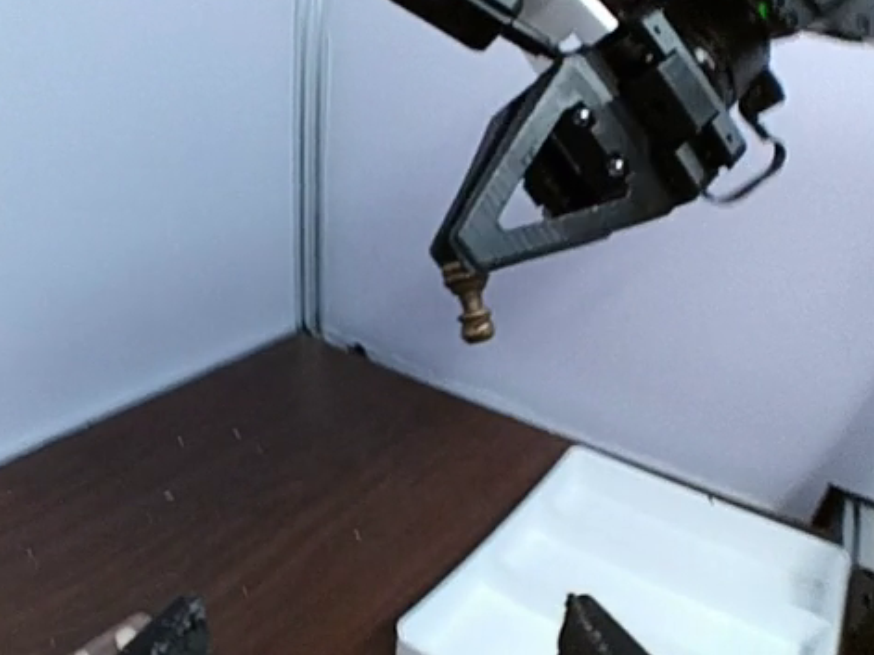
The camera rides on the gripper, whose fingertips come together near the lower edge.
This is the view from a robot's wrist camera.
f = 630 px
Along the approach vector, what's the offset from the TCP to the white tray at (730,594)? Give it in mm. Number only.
213
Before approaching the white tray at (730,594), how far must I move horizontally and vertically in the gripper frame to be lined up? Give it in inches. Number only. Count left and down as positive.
-10.8, 11.3
